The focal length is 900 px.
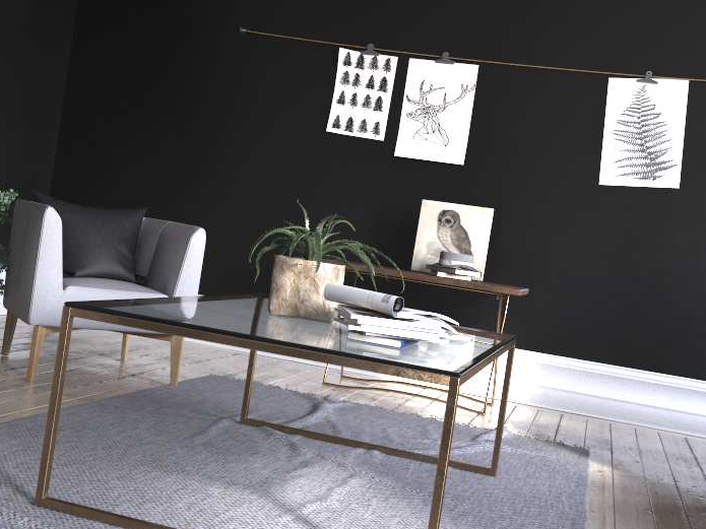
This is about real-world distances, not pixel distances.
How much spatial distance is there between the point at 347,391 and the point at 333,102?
78.2 inches

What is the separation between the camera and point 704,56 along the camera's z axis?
5327 millimetres

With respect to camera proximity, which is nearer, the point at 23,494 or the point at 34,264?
the point at 23,494

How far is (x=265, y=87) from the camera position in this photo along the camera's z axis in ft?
19.9

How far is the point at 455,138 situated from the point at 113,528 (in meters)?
3.88

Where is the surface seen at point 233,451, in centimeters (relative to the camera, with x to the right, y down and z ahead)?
(-44, 69, 336)

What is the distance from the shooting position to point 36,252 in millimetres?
4055

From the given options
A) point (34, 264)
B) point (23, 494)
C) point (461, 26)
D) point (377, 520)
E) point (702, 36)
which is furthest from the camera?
point (461, 26)

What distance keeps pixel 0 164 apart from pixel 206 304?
3590 mm

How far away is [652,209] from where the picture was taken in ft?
17.7

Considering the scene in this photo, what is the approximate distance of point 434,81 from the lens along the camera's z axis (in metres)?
5.76

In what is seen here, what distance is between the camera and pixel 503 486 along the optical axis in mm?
3408

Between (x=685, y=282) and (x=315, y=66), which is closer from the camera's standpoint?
(x=685, y=282)

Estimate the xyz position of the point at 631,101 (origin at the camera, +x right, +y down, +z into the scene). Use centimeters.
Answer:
(169, -99, 544)

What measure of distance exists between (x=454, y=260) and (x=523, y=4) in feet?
5.84

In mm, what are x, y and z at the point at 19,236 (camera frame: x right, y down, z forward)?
(-1621, -139, 4400)

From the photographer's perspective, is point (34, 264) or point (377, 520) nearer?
point (377, 520)

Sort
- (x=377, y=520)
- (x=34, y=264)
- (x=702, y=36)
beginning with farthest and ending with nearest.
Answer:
1. (x=702, y=36)
2. (x=34, y=264)
3. (x=377, y=520)

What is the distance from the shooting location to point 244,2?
6.13 meters

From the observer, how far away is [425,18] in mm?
5790

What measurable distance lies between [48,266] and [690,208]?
3628 millimetres

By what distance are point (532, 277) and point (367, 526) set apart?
3.16m

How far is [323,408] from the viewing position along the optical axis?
432 cm
